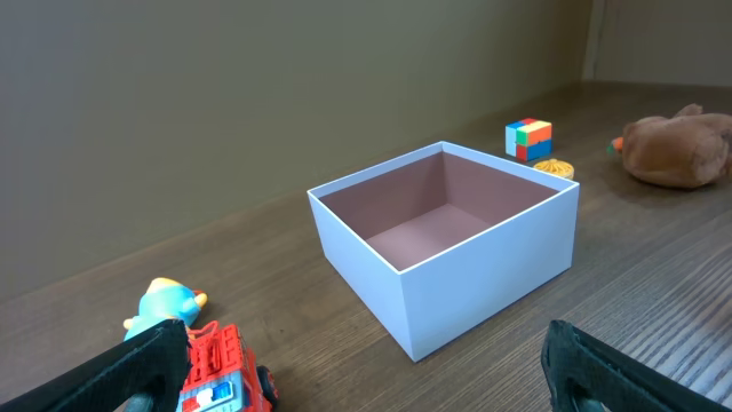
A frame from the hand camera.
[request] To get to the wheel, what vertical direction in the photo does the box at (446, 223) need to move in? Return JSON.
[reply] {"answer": "down"}
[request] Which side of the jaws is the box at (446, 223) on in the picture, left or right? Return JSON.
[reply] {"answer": "right"}
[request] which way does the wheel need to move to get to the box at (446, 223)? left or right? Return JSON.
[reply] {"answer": "right"}
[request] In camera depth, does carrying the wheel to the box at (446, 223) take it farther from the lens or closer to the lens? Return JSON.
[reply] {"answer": "farther"}
